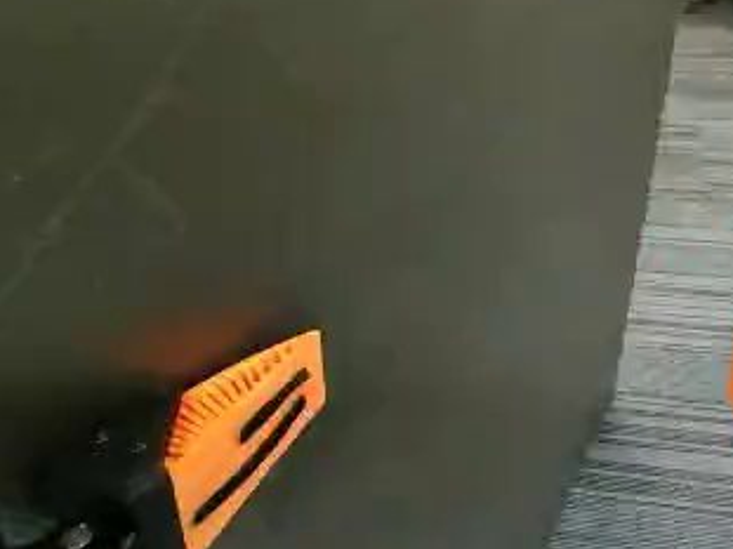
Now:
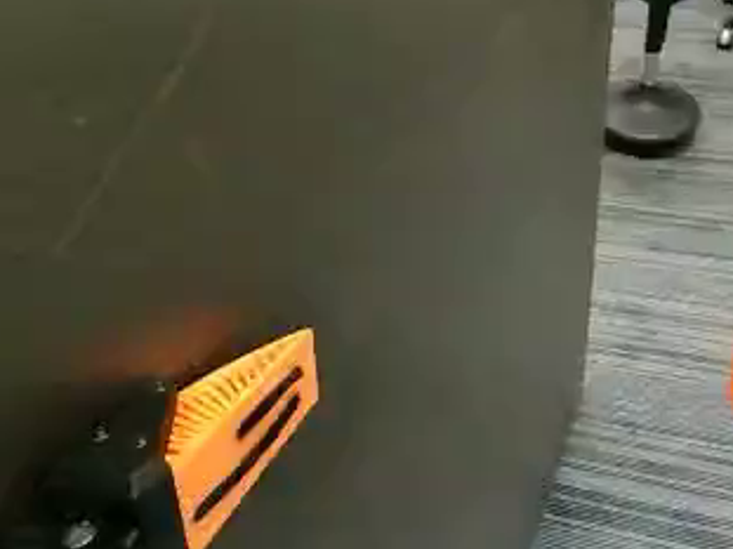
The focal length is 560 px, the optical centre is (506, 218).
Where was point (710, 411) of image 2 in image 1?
[648, 370]
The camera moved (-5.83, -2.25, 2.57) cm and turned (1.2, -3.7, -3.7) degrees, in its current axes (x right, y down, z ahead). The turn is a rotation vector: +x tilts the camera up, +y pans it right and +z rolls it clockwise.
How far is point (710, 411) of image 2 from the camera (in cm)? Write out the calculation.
In image 1: (648, 370)
Lens distortion: small
Corrected for the turn = (648, 370) rotated by (-1.2, 3.7, 3.7) degrees = (677, 396)
Shift in x = 677 − 710 = -33 px
Pixels from centre = 677 − 506 = 171 px
Depth = (focal length × move right − pixels from centre × move ahead) ÷ shift = (560 × (-5.83) − 171 × 2.57) ÷ (-33) = (-3264.8 − 439.47) ÷ (-33) = -3704.27 ÷ (-33) = 112.3 cm
